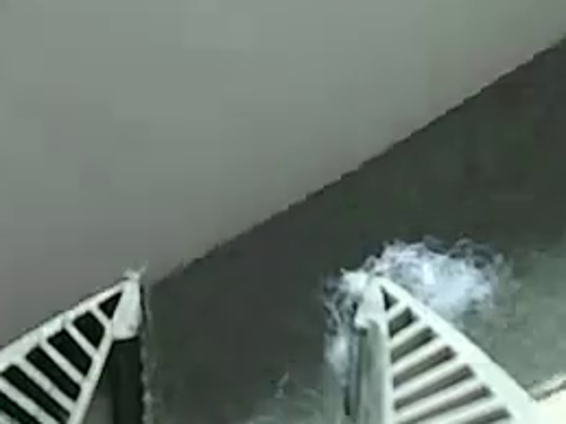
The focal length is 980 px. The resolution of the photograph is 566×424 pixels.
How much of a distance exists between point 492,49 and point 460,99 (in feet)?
0.10

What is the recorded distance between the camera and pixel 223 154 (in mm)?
459

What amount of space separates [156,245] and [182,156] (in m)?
0.06

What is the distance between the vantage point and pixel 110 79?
410mm

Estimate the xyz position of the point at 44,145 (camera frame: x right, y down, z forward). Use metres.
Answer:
(-0.105, -0.029, 0.428)

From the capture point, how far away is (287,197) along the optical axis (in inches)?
19.30

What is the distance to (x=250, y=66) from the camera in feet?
1.39

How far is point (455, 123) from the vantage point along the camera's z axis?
48.2 cm

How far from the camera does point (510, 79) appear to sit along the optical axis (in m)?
0.47

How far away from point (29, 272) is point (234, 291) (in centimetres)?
10.9

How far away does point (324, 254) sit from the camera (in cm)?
50.0

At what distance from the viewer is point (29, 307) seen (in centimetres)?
50.8

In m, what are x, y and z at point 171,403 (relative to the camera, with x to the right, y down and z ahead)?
(-0.059, 0.101, 0.523)

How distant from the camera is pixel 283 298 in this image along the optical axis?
505 mm

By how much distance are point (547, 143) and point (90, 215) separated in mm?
211

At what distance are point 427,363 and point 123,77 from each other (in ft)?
1.04

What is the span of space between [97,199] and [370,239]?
13.3cm

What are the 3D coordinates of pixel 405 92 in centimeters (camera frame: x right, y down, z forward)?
(5.6, -5.5, 45.8)
